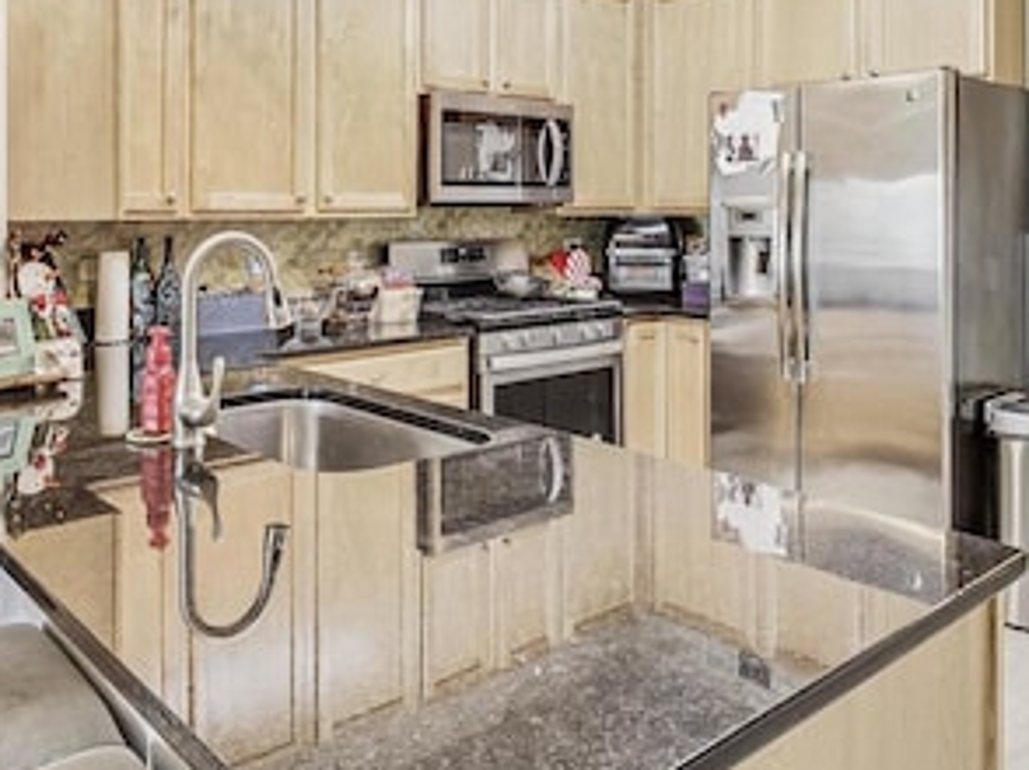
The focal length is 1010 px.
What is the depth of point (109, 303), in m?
2.96
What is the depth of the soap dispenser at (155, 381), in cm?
186.7
